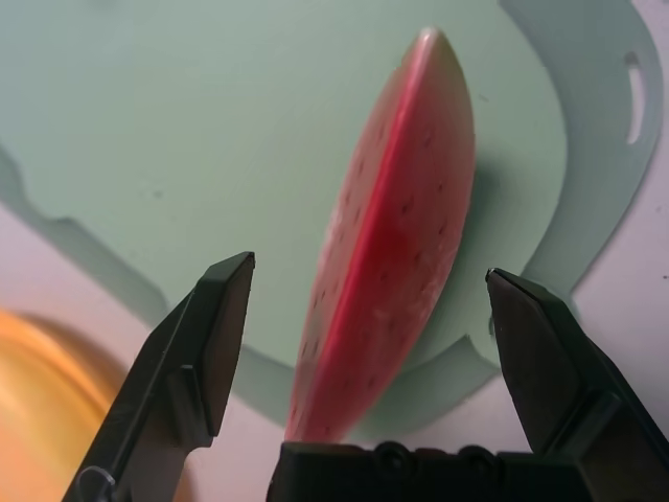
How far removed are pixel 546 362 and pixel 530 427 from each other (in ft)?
0.05

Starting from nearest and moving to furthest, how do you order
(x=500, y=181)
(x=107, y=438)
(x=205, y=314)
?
(x=107, y=438), (x=205, y=314), (x=500, y=181)

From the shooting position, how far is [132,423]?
67 millimetres

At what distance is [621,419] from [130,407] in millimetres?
86

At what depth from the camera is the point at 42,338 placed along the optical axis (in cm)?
20.9

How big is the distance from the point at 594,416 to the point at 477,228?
0.09 m

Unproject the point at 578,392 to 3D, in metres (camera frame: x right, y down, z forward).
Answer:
(0.046, 0.026, 0.077)

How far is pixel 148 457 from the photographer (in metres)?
0.07

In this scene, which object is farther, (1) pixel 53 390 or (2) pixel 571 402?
(1) pixel 53 390

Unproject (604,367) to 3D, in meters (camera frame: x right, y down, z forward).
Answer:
(0.052, 0.022, 0.079)

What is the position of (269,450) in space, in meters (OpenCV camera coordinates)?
(-0.031, 0.094, 0.196)

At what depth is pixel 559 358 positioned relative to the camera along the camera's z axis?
0.275 ft

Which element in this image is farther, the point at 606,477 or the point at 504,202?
the point at 504,202

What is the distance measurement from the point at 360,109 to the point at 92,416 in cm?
19.2

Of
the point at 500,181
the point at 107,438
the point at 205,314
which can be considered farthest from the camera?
the point at 500,181

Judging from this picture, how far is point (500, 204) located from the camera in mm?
155

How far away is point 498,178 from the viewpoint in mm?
153

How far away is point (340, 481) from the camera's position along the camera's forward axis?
5.7 centimetres

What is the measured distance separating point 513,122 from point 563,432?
0.353 feet

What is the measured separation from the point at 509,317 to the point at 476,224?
60mm

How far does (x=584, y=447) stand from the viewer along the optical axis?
80 mm

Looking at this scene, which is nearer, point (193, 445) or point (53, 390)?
point (193, 445)

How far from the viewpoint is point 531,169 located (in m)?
0.15
